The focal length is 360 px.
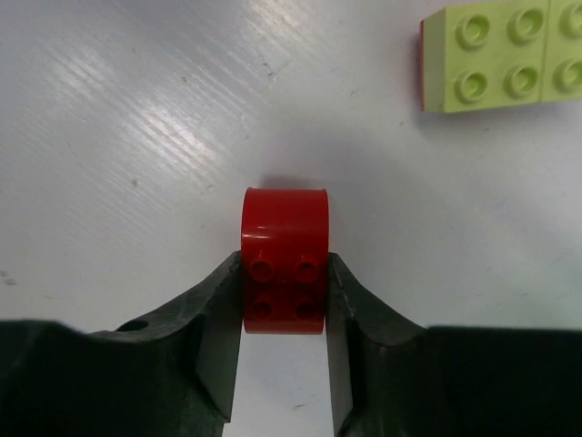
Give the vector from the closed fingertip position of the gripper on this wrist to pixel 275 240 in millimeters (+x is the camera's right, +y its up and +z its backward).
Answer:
(-3, 10, 22)

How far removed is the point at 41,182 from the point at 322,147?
0.404 ft

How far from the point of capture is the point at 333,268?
12.1cm

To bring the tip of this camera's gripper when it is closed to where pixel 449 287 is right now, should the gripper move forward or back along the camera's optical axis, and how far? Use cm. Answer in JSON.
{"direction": "forward", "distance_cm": 2.5}

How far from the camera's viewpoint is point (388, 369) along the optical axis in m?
0.031

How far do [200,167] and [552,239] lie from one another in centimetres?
16.6

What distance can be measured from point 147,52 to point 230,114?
0.128 feet

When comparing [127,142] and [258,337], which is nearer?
[127,142]

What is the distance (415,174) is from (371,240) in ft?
0.117

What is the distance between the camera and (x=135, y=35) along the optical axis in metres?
0.137

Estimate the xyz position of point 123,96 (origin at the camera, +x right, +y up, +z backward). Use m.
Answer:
(-0.071, 0.048, -0.144)

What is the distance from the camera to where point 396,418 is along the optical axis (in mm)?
29

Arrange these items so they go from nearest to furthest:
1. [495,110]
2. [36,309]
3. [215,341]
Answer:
1. [215,341]
2. [495,110]
3. [36,309]

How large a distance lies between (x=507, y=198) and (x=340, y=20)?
106mm

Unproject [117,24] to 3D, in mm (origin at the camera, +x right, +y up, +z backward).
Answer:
(-69, 74, -135)

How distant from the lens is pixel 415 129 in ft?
0.492

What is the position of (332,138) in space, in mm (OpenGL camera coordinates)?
(14, 33, -151)

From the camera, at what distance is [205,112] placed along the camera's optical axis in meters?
0.146

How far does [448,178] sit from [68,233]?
0.173m

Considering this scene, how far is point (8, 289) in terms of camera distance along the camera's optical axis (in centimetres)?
17.0

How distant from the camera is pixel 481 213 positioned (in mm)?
162

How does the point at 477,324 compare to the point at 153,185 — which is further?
the point at 477,324

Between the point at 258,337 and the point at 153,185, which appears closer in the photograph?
the point at 153,185

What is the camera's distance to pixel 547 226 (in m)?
0.165

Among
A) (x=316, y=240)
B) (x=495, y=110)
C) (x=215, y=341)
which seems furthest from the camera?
(x=495, y=110)

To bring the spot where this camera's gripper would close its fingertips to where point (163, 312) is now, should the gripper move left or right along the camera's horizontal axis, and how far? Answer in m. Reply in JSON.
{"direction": "left", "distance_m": 0.026}

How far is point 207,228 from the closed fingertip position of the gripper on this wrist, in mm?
40
